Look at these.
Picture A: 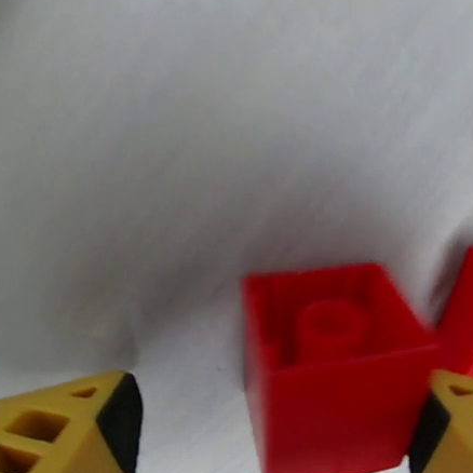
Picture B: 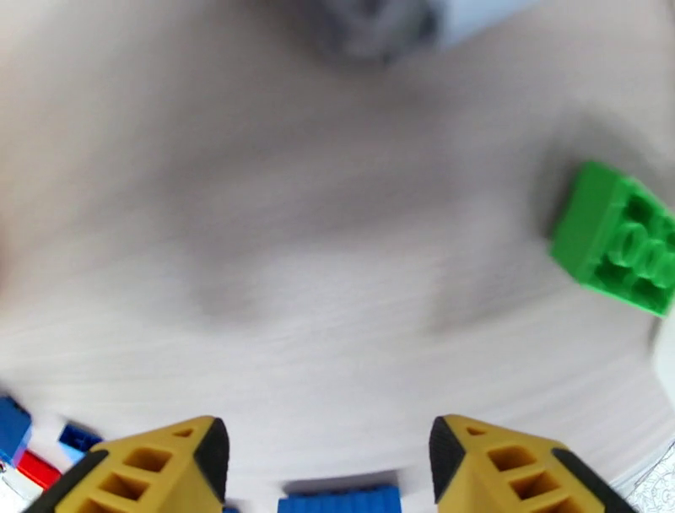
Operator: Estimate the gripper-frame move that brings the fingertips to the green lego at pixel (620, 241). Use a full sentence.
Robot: I can touch the green lego at pixel (620, 241) with my fingertips by moving 7.3 centimetres right, 5.8 centimetres up and 0.6 centimetres forward.
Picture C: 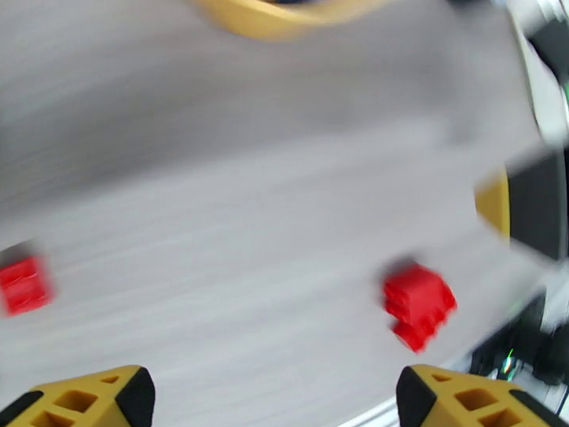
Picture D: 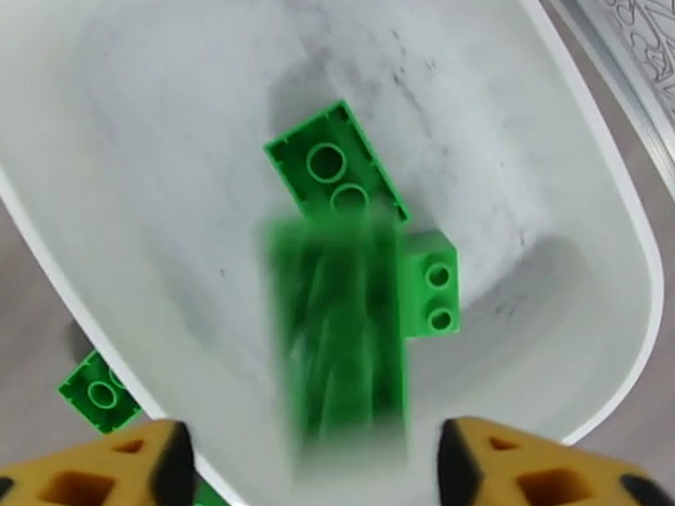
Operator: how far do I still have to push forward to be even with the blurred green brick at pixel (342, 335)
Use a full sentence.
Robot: Along the gripper's pointing direction, the blurred green brick at pixel (342, 335) lies ahead of the fingertips by 6.2 centimetres.
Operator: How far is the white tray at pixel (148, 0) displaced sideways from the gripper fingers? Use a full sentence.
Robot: The left-right offset of the white tray at pixel (148, 0) with respect to the end effector is 7.0 centimetres left.
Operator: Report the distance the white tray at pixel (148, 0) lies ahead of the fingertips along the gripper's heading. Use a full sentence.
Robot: Along the tool axis, the white tray at pixel (148, 0) sits beyond the tool tip by 14.7 centimetres.
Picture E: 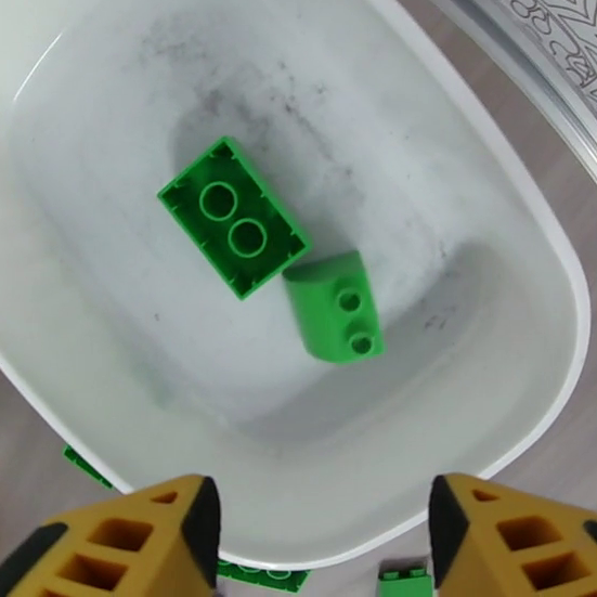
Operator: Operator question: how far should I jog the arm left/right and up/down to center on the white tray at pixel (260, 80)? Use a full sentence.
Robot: For a straight-on approach to the white tray at pixel (260, 80), shift the end effector 2.9 centimetres left and 7.6 centimetres up.
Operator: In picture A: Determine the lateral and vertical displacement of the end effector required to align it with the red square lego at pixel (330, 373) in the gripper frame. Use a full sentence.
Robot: The alignment correction needed for the red square lego at pixel (330, 373) in the end effector's frame is 0.9 centimetres right and 2.7 centimetres up.
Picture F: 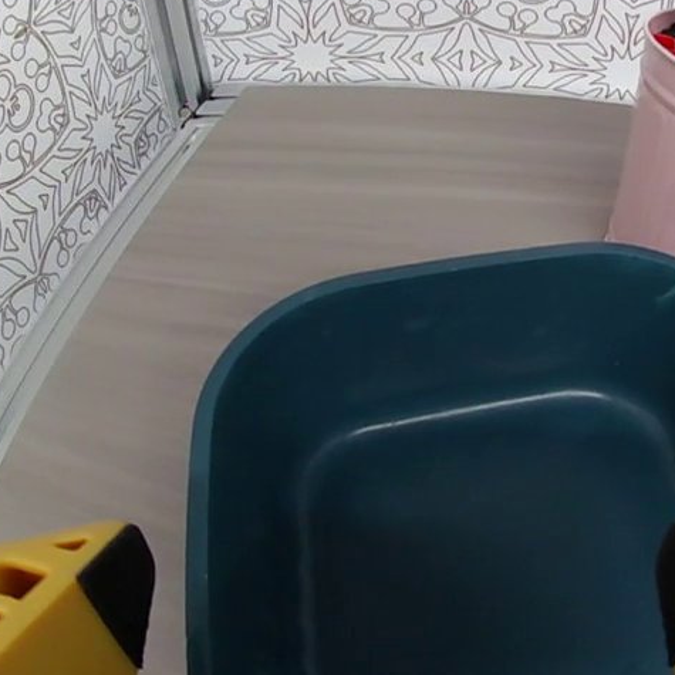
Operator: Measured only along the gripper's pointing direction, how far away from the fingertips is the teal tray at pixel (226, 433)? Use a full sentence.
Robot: For the fingertips to be even with the teal tray at pixel (226, 433), the arm must advance 6.0 centimetres.
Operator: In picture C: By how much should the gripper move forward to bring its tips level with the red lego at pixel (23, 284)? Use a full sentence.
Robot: The fingertips would draw level with the red lego at pixel (23, 284) after a forward move of 7.1 centimetres.
